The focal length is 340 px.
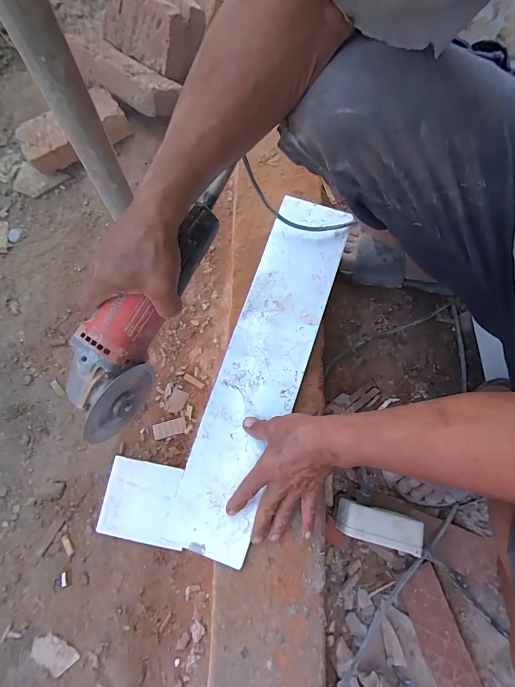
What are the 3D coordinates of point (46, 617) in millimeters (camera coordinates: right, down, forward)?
(-297, 385, 481)

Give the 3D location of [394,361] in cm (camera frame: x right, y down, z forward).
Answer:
(22.8, 3.0, 56.8)

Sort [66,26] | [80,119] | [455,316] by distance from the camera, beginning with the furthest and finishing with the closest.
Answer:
[66,26] → [455,316] → [80,119]

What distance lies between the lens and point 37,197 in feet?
2.135

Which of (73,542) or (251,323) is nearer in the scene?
(251,323)

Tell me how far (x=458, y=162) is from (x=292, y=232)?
0.249m

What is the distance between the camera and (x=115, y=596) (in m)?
0.483

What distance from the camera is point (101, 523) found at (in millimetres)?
505

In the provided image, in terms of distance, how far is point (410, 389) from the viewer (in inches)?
22.17

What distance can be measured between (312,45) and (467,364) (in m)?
0.524

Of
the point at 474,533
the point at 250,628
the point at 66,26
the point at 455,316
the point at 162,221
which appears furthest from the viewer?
the point at 66,26

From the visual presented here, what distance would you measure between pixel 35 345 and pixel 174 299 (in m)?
0.387

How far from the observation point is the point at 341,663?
1.492ft

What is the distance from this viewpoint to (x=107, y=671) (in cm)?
45.7

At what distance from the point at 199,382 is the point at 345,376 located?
9.35 inches

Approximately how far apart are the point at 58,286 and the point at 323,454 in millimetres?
536

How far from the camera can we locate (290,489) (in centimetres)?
37.0

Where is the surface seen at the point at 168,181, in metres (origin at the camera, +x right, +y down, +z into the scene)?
(-0.073, -0.131, 0.278)

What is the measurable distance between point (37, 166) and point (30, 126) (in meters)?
0.085

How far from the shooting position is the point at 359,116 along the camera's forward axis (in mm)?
258

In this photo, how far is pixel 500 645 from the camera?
1.593 ft

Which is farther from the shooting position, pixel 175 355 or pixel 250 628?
pixel 175 355
